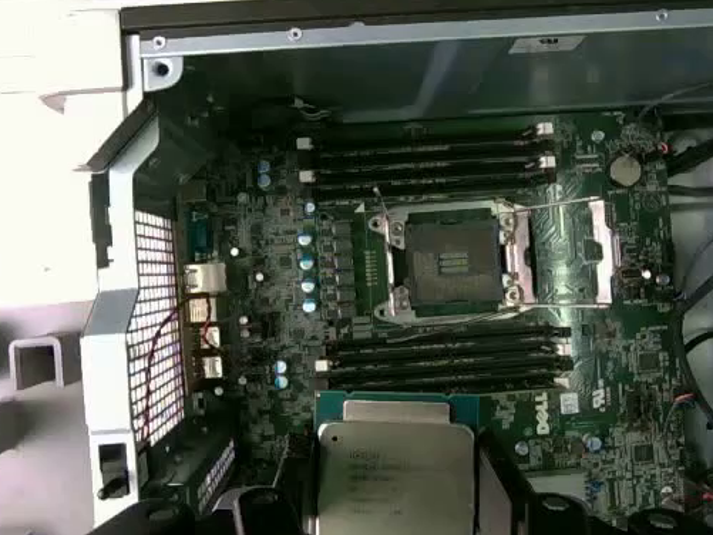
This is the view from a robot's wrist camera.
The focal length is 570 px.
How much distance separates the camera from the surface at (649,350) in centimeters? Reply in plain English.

From the viewpoint of this photo, the surface at (649,350) is 35.7 cm away.

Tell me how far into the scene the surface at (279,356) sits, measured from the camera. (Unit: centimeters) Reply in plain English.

The camera is separated from the surface at (279,356) by 35.3 cm.

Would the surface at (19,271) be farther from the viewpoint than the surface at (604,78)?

Yes.

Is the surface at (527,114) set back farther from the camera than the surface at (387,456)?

Yes.

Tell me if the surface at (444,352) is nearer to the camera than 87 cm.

Yes.

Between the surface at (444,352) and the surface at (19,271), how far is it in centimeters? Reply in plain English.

The straight-line distance between the surface at (19,271) and the surface at (444,352) is 27.7 cm.

